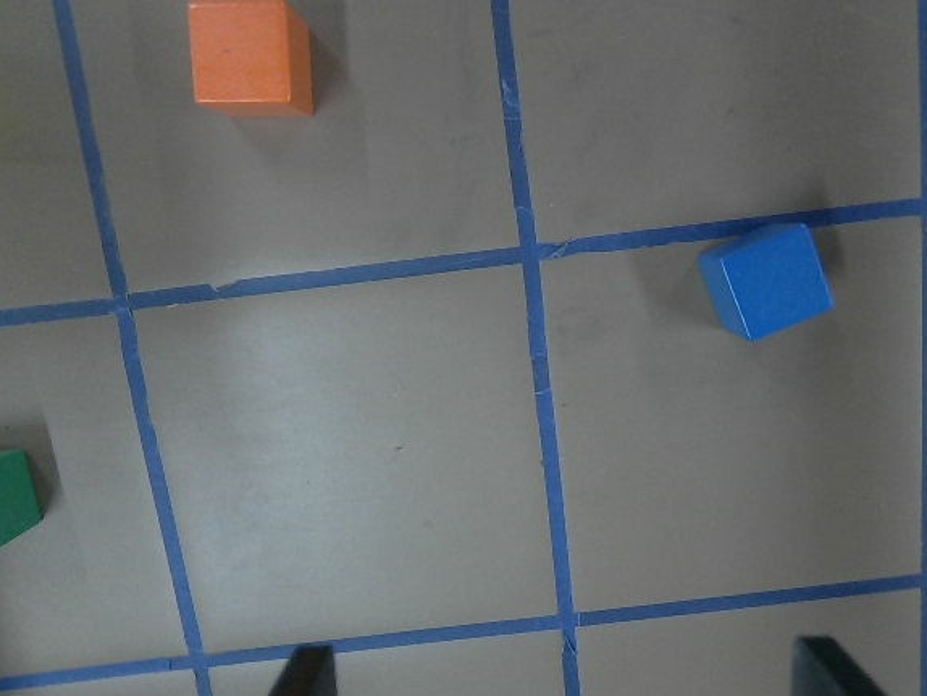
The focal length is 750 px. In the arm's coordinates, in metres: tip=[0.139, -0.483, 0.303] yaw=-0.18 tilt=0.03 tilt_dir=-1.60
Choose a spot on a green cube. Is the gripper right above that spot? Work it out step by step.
Green cube: pixel (10, 501)
Spot straight below the gripper: (522, 414)
Error right in the picture ≈ -0.308 m
Error up in the picture ≈ -0.040 m
Picture right, in the arm's axes = (cos(yaw), sin(yaw)) = (cos(-0.18), sin(-0.18)) = (0.984, -0.179)
Picture up, in the arm's axes = (-sin(yaw), cos(yaw)) = (0.179, 0.984)
Move = error right × picture right + error up × picture up = -0.308 × (0.984, -0.179) + (-0.040) × (0.179, 0.984) = (-0.310, 0.016) m
Target = tip + move = (0.139, -0.483) + (-0.310, 0.016) = (-0.171, -0.467) m
Distance to move = √((-0.310)² + 0.016²) = 0.310 m
Lined up (within 0.02 m)? 0.310 ≥ 0.02, so no
